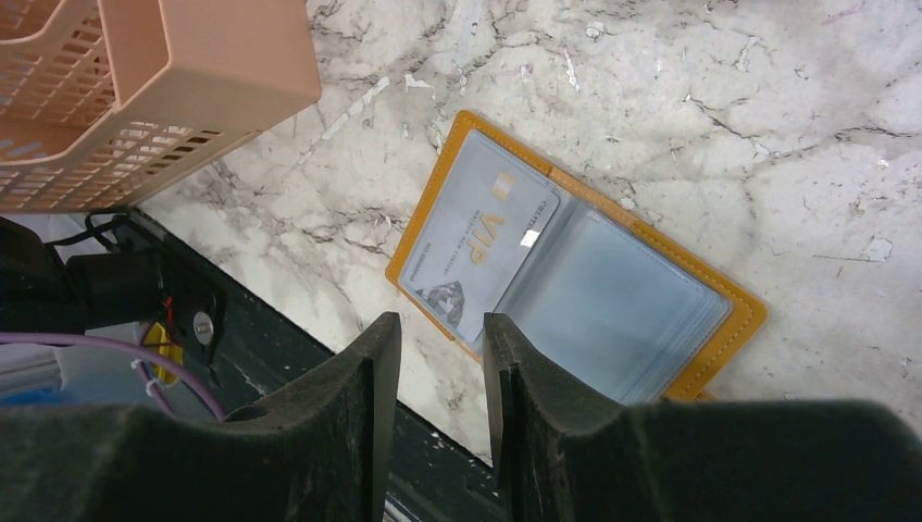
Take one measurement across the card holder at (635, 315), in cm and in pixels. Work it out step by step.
True size ≈ 15.6 cm
Opposite edges: (420, 201), (705, 382)
Size in pixels = √((705 − 420)² + (382 − 201)²) = 338 px
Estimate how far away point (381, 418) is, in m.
0.112
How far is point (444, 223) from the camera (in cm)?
23.6
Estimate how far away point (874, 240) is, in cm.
15.2
